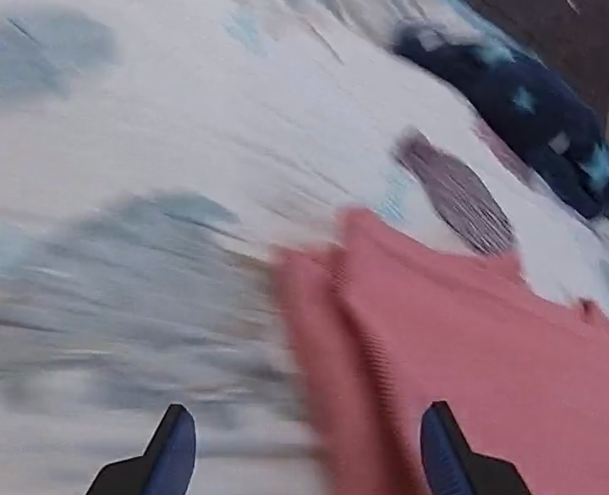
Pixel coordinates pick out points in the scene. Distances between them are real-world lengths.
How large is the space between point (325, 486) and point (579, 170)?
1.695ft

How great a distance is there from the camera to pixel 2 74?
240 mm

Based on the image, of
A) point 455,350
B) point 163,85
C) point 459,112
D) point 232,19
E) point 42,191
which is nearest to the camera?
point 42,191

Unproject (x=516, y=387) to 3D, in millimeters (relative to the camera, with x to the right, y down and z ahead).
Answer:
(106, 69, 237)

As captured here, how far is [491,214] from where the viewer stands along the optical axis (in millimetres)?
379

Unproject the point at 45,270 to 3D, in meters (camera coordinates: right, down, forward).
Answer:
(-0.090, 0.007, 0.165)

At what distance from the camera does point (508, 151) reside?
511mm

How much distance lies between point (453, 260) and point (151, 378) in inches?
7.20

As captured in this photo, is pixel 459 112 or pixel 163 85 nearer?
pixel 163 85

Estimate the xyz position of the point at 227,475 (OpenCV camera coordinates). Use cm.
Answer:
(-2.3, 6.8, 14.3)

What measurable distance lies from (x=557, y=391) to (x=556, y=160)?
344mm

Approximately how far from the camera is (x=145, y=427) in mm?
143

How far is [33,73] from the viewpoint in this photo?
0.245 meters

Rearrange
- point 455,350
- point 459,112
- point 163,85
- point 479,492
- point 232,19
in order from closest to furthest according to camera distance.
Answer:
point 479,492
point 455,350
point 163,85
point 232,19
point 459,112

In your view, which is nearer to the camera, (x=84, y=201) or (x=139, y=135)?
(x=84, y=201)

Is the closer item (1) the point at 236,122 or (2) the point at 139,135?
(2) the point at 139,135

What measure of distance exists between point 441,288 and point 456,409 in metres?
0.071

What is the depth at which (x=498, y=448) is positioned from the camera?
20.2cm

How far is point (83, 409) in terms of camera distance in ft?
0.456

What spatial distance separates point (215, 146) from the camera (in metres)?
0.247

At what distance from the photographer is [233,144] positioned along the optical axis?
256mm

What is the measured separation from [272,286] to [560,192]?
18.46 inches

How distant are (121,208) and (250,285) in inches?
2.37
